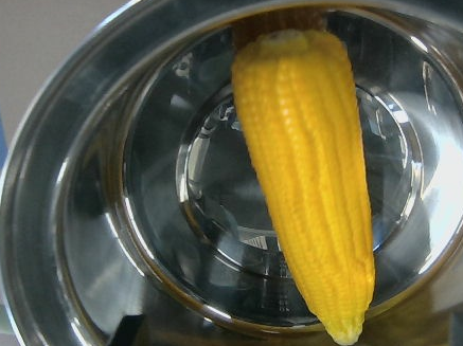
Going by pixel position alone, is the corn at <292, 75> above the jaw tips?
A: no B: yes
B
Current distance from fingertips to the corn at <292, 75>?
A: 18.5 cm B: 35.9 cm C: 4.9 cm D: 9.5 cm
D
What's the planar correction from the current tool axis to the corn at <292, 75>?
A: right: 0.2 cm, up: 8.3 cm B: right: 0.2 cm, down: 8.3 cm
A
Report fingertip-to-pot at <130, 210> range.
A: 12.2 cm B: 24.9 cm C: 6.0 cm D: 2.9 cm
A
